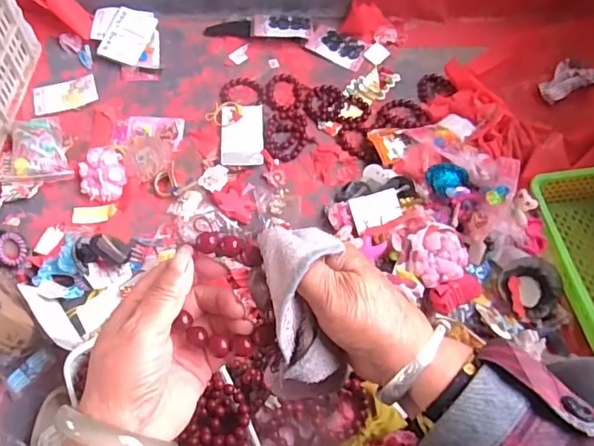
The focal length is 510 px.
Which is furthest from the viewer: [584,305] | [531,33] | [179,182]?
[531,33]

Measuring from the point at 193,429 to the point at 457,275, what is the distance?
0.467 m

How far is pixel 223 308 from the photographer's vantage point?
322 millimetres

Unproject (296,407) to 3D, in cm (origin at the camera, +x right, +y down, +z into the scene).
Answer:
(-0.2, 24.7, 69.3)

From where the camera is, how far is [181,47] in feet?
3.614

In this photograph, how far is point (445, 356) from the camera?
0.306 metres

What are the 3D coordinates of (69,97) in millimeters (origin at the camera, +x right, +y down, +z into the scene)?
(-461, -254, 1001)

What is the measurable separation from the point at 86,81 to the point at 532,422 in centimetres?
100.6

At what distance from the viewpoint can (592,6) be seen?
115.2 centimetres

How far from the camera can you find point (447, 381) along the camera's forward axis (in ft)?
0.983

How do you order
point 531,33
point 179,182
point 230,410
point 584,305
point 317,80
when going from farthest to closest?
point 531,33, point 317,80, point 179,182, point 584,305, point 230,410

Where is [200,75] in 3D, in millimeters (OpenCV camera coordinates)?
(-205, -312, 1067)

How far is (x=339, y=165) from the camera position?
98.2cm

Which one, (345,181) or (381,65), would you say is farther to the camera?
(381,65)

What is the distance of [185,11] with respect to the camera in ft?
3.661

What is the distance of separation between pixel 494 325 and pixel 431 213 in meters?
0.204

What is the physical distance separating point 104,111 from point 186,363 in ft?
2.619

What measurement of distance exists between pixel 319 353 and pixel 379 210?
0.593 m

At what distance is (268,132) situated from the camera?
99.0cm

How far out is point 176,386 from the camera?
31.8 centimetres

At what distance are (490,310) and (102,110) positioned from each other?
79.8 centimetres

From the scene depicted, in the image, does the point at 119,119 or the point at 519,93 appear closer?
the point at 119,119
